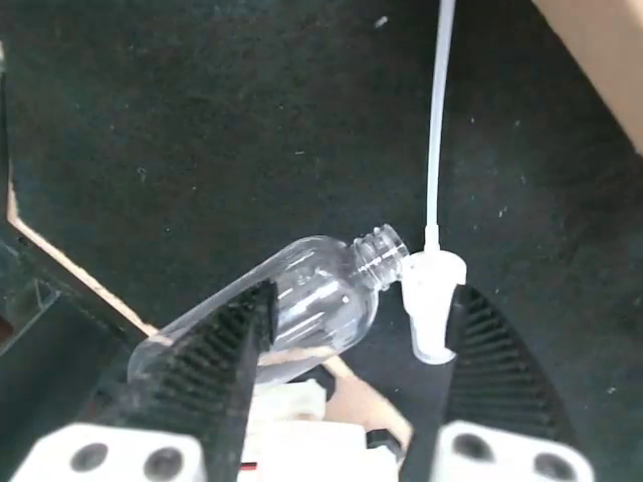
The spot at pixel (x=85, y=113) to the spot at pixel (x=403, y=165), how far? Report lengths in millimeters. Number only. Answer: 109
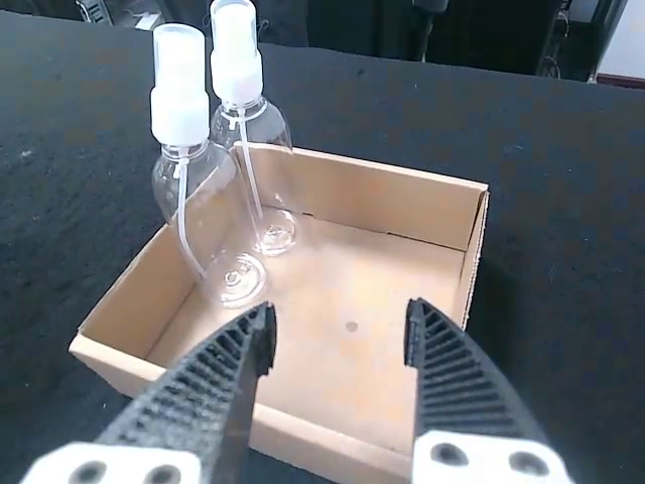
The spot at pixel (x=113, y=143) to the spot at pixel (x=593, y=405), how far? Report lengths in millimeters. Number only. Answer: 356
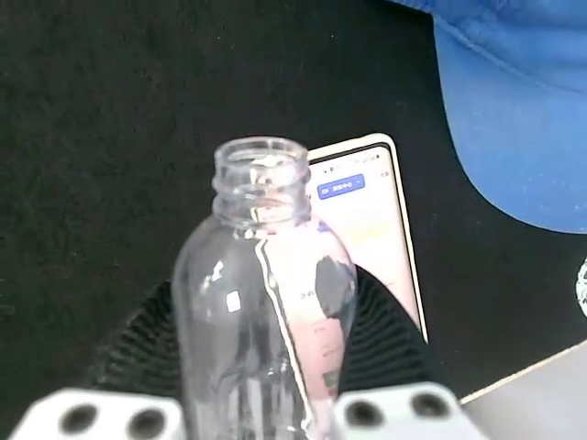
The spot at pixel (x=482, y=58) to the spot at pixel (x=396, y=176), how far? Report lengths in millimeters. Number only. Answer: 63
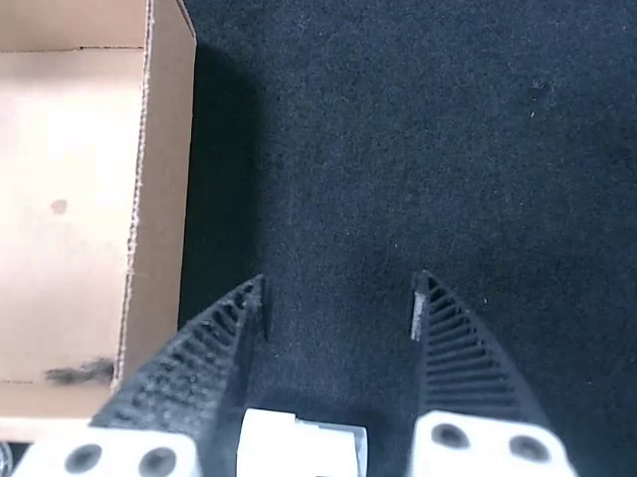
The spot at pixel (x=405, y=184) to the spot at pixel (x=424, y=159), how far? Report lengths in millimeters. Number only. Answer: 13
